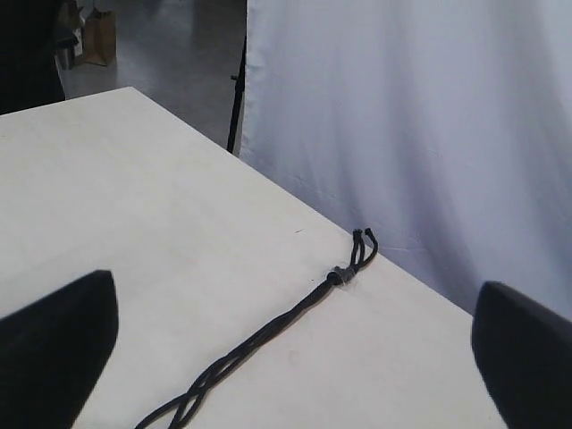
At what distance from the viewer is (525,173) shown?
2.932 ft

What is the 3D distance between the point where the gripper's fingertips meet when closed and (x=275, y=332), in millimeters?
507

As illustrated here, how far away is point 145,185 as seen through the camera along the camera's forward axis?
0.795 meters

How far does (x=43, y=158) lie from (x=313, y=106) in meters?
0.670

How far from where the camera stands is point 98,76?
262.8cm

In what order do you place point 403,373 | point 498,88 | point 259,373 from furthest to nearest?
point 498,88 → point 403,373 → point 259,373

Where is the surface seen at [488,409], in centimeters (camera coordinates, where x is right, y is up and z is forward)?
(26.9, -28.1, 59.0)

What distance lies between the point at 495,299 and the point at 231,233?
2.143ft

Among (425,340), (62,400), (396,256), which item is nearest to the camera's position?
(62,400)

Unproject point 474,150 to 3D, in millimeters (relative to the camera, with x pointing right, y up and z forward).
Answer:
(403, 100, 947)

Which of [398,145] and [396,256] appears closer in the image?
[398,145]

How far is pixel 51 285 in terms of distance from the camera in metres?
0.593

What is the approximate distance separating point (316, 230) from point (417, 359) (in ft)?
0.906

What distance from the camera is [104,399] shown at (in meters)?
0.491

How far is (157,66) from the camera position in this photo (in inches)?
113.96

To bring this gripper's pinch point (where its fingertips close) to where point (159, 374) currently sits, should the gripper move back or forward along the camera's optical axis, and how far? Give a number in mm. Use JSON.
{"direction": "forward", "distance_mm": 407}

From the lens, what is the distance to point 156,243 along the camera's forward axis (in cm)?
69.0

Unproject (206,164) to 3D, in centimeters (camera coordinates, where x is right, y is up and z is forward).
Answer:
(-15.9, 6.8, 89.1)

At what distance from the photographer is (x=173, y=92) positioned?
8.761 feet

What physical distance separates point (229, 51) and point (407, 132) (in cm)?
260.1

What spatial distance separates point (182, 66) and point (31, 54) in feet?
6.007

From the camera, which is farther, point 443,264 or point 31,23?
point 31,23

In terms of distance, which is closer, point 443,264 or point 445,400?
point 445,400

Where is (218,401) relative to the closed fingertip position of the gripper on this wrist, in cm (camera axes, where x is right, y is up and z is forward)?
(-8.0, -20.4, 39.7)

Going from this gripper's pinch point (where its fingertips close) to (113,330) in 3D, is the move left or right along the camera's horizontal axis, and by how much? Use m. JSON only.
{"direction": "left", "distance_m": 0.048}

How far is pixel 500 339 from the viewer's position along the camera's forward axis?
0.107 meters

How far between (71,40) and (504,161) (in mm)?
1262
